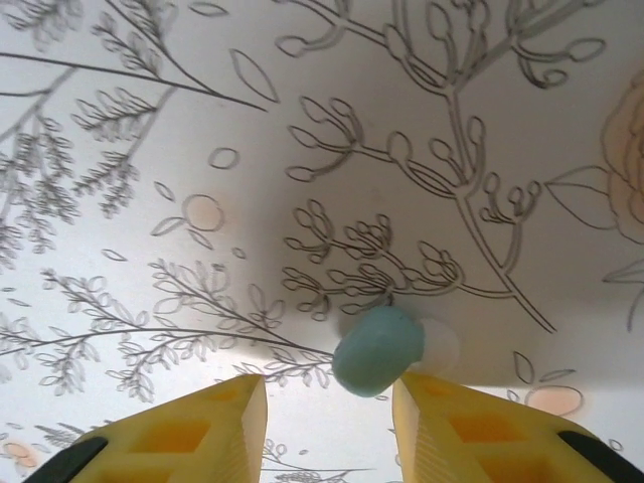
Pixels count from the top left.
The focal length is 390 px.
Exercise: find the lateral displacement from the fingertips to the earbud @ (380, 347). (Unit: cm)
right 1.1 cm
